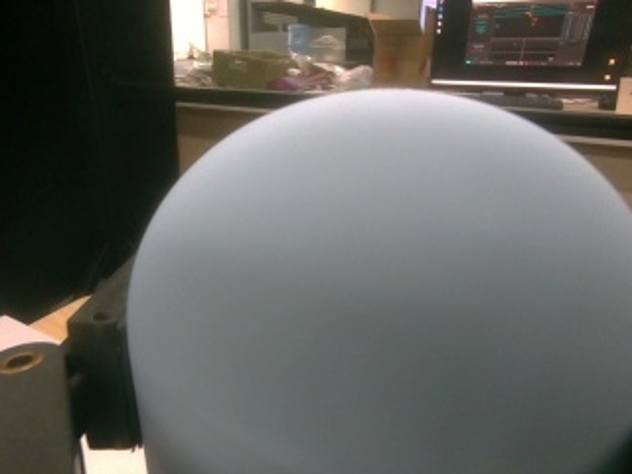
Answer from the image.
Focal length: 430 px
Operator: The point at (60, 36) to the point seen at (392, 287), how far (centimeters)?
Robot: 129.7 cm
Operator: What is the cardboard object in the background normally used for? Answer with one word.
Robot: Storage
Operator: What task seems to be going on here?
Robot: A gripper seems to be holding or reaching for a smooth, rounded object, though the exact task isn't clear.
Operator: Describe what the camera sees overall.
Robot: A smooth, rounded, pale bluish-grey object fills much of the view, with a dark mechanical part at its left side. Behind it is a cluttered work surface with a cardboard box, plastic bags and a lit computer monitor.
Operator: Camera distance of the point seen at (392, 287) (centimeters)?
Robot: 6.1 cm
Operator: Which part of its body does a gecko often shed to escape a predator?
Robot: Its tail
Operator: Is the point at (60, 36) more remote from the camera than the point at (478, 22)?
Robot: no
